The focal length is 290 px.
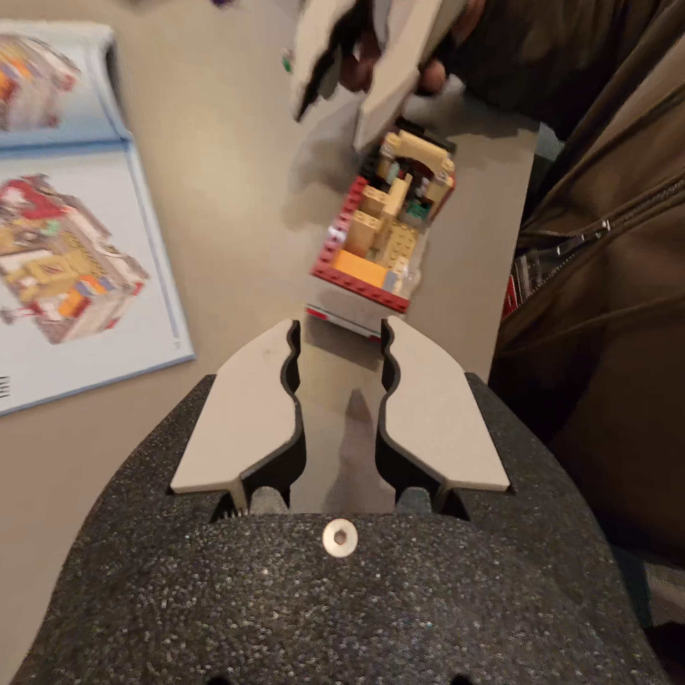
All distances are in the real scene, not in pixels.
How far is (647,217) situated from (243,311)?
274mm

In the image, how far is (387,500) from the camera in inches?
7.15

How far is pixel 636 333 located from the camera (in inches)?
7.02

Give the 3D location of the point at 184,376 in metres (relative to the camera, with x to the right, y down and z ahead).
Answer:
(-0.100, 0.022, 0.183)

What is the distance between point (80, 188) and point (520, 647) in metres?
0.309

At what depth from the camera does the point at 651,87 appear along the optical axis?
21.1 centimetres

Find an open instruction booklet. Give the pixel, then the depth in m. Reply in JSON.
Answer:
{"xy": [74, 222], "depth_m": 0.197}

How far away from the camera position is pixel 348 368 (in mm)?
206

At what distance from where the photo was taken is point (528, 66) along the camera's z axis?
0.289 m

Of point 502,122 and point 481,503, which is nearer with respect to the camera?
point 481,503

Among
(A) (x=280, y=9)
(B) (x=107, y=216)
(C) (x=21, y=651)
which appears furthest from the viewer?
(A) (x=280, y=9)

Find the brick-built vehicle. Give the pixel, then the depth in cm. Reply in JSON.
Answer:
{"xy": [381, 237], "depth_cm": 18.8}

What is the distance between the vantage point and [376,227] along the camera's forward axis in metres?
0.178

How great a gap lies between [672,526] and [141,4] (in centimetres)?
60.7

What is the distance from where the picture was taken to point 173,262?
0.206 metres

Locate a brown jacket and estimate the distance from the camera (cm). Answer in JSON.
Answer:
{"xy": [611, 259], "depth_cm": 19.8}

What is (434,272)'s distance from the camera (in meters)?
0.249

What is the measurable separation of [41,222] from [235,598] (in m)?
0.267

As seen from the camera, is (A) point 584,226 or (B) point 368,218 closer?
(B) point 368,218

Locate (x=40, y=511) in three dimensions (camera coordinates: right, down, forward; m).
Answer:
(-0.155, 0.087, 0.147)

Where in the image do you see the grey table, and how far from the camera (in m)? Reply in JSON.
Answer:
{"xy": [222, 185], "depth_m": 0.236}
